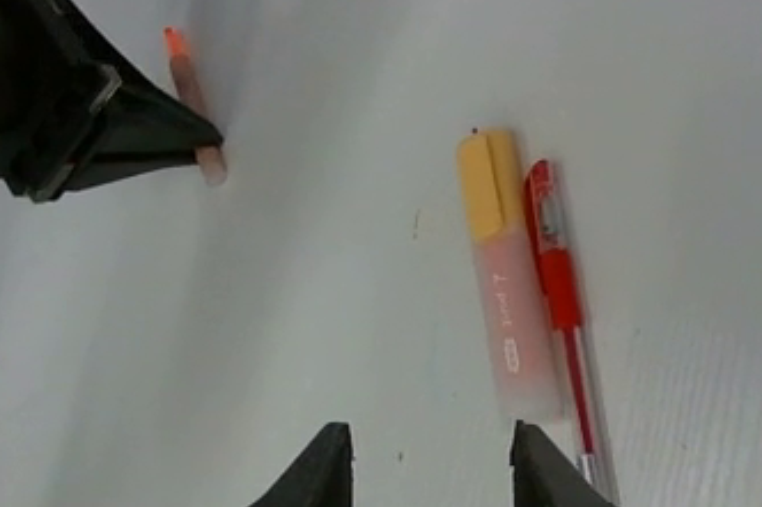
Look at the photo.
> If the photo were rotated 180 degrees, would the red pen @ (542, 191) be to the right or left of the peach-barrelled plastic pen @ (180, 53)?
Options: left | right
left
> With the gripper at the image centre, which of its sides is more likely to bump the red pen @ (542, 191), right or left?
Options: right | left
right
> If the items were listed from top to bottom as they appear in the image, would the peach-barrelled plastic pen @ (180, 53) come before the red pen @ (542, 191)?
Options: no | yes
yes
